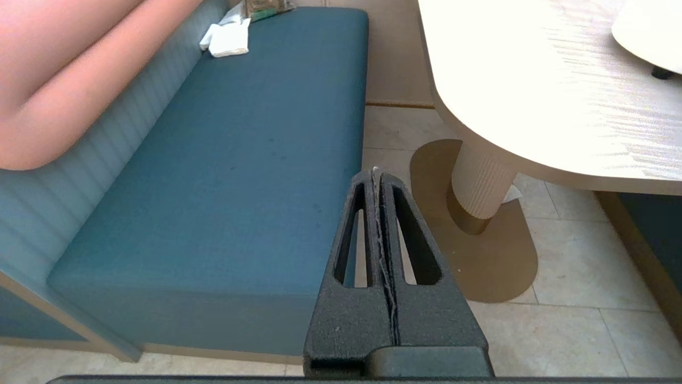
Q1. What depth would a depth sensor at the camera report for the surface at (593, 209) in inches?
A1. 46.2 inches

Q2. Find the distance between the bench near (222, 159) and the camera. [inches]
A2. 30.4 inches

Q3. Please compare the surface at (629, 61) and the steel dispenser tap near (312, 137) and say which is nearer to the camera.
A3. Not in frame

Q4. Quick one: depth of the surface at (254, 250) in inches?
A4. 24.1 inches

